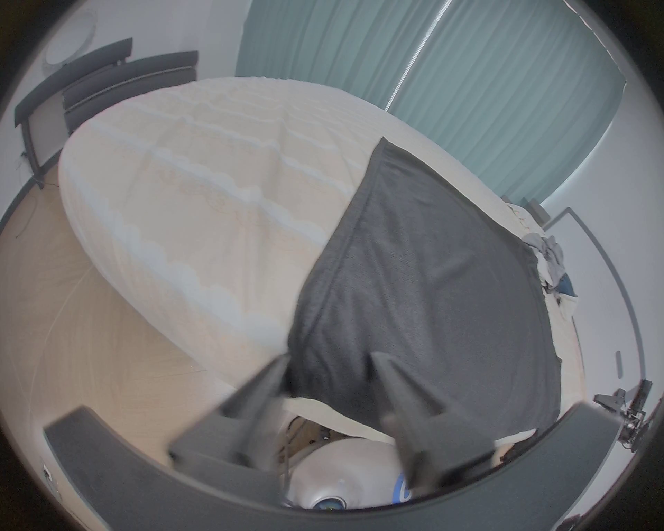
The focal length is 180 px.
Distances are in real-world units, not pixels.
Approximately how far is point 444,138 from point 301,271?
1.745 metres

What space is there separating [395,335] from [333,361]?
0.043 m

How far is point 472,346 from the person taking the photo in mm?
123

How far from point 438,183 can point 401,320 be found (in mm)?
334

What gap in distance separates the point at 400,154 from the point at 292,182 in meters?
0.289

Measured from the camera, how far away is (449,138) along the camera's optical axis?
1.109m

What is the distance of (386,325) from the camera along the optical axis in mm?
109

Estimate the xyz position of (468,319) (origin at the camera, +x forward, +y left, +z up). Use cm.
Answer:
(13.8, -12.7, -4.9)

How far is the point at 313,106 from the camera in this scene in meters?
0.340

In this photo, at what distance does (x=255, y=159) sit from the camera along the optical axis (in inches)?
5.76

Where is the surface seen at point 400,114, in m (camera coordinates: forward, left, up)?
(1.135, -0.568, 1.240)

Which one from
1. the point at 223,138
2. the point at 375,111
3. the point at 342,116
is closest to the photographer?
the point at 223,138

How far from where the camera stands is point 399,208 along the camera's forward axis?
0.609 ft

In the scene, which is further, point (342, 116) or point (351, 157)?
point (342, 116)

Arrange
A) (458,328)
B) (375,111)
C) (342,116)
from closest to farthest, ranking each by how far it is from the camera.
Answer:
(458,328)
(342,116)
(375,111)

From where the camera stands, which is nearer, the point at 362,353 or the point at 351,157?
the point at 362,353

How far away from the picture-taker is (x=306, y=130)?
0.228m

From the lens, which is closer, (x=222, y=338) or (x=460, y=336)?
(x=222, y=338)

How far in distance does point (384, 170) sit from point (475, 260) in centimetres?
17.6

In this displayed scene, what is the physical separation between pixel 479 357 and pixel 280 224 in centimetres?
19.8

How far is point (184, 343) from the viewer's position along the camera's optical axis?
0.088 m

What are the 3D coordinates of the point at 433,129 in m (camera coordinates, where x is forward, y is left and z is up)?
(1.118, -0.828, 1.114)

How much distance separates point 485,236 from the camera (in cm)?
27.1
